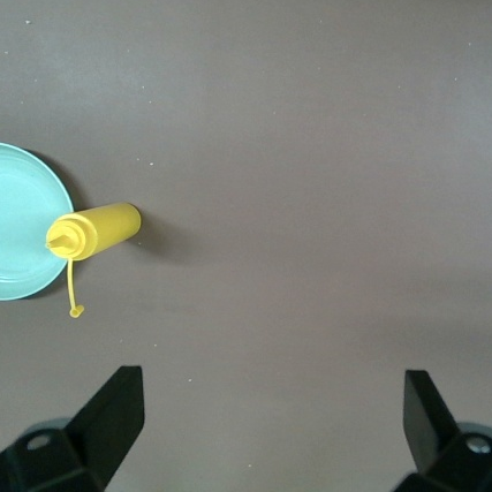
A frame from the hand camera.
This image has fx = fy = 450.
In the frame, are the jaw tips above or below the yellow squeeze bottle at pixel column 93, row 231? below
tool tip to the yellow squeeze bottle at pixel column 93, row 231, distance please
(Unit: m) 0.346
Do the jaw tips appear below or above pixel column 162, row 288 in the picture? below
